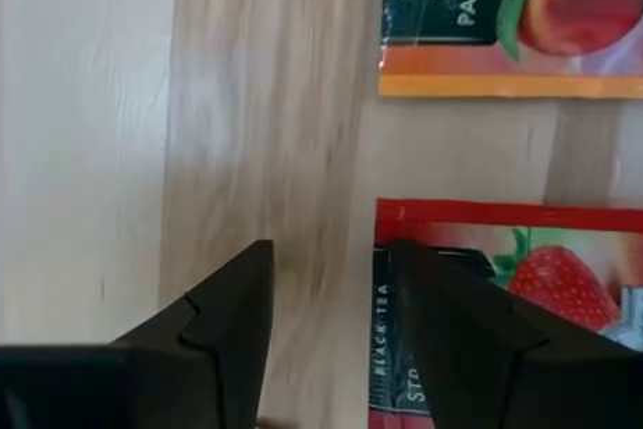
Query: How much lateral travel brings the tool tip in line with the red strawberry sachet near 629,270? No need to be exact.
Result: 64 mm right
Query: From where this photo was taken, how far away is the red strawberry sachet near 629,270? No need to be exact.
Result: 99 mm
